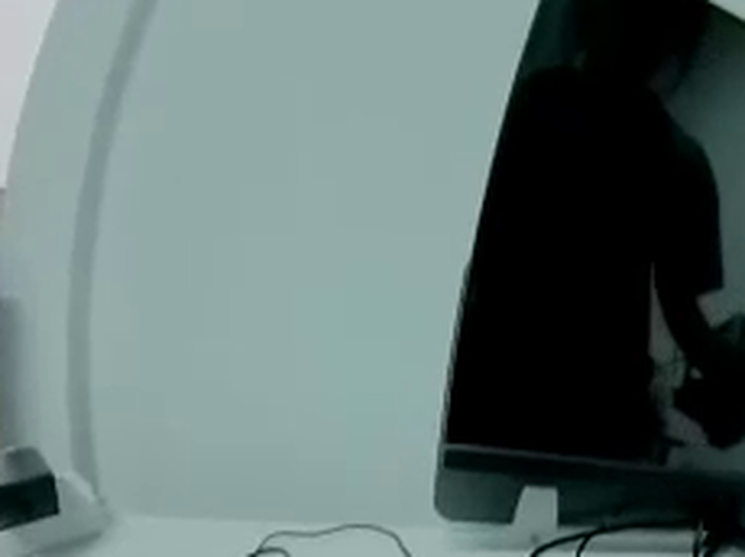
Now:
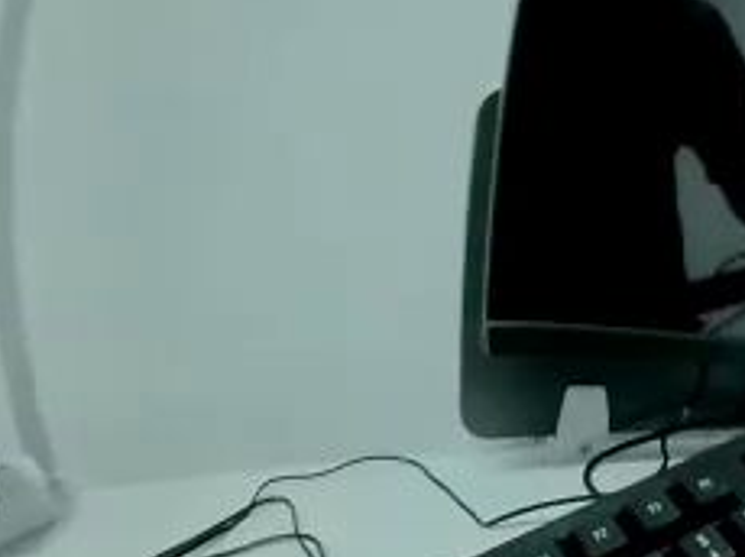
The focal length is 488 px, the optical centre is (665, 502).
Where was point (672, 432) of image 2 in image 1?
[601, 532]
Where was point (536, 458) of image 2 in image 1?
[493, 540]
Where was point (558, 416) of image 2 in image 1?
[515, 507]
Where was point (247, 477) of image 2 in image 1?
[257, 527]
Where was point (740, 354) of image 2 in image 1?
[658, 480]
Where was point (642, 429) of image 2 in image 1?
[585, 525]
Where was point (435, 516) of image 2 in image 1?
out of view
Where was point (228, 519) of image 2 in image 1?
out of view
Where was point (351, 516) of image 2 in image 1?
out of view
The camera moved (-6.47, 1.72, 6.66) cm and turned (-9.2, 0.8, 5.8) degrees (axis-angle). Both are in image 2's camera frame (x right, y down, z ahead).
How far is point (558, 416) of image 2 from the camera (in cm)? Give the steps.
Match in image 1: (515, 507)
Lens distortion: small
Corrected for the turn = (515, 507) rotated by (9.2, -0.8, -5.8) degrees = (503, 444)
Shift in x = 503 - 558 = -55 px
Pixels from centre = 503 - 665 = -162 px
Depth = (focal length * move right - pixels from centre * move ahead) / shift = (488 * (-6.47) - (-162) * 6.66) / (-55) = (-3157.36 - (-1078.92)) / (-55) = -2078.44 / (-55) = 37.8 cm
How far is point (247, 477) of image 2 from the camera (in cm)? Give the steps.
Match in image 1: (257, 527)
Lens distortion: too large to triangulate
Estimated depth ≈ 28.1 cm
